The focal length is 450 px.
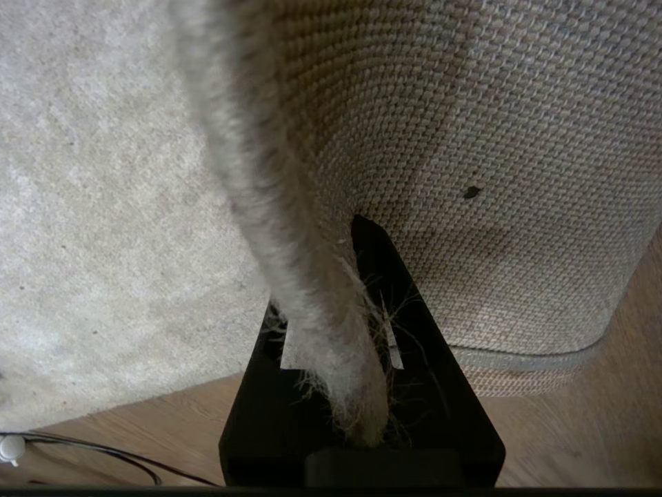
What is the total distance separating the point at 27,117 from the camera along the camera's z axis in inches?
10.98

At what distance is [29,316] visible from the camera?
45.1 cm

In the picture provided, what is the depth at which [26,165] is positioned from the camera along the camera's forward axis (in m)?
0.307

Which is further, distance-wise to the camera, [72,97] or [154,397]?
[154,397]

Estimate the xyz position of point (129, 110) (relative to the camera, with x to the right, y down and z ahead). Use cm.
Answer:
(-12.4, -8.5, 27.0)

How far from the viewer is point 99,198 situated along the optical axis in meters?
0.324

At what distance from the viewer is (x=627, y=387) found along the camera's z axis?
42.8 cm

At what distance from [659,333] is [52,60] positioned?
0.474 metres

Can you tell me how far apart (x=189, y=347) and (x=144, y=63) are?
11.64 inches

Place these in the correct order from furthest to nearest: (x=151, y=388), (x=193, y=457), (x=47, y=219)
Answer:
1. (x=193, y=457)
2. (x=151, y=388)
3. (x=47, y=219)

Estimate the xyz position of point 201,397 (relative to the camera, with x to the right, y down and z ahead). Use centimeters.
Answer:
(-16.0, 18.4, 54.1)

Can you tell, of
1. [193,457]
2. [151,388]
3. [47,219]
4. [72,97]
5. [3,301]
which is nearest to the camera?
[72,97]

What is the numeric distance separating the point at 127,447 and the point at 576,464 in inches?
25.23

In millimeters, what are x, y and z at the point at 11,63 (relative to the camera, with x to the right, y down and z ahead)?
(-190, -110, 254)

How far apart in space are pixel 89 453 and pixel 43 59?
0.722 metres

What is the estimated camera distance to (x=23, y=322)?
0.462 meters

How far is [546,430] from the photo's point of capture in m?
0.495

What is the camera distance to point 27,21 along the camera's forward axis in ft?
0.774

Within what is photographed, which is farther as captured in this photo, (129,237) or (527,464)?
(527,464)

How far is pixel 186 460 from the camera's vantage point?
0.704m

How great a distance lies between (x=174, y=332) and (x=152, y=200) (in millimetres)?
170

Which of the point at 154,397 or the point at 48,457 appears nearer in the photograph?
the point at 154,397

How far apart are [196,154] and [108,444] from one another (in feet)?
2.053
